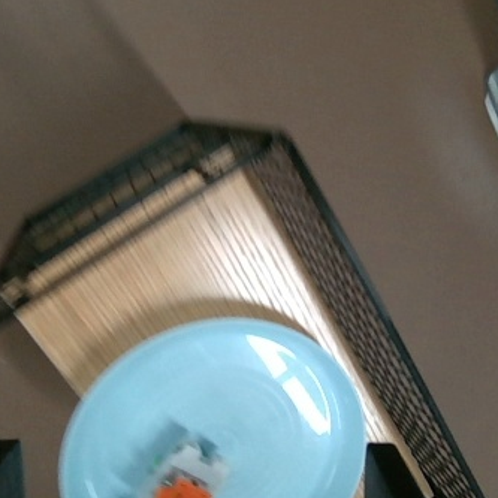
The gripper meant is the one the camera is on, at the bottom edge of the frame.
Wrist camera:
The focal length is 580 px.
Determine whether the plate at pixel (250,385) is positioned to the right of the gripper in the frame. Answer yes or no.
yes

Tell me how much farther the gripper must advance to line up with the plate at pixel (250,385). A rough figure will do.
7 inches

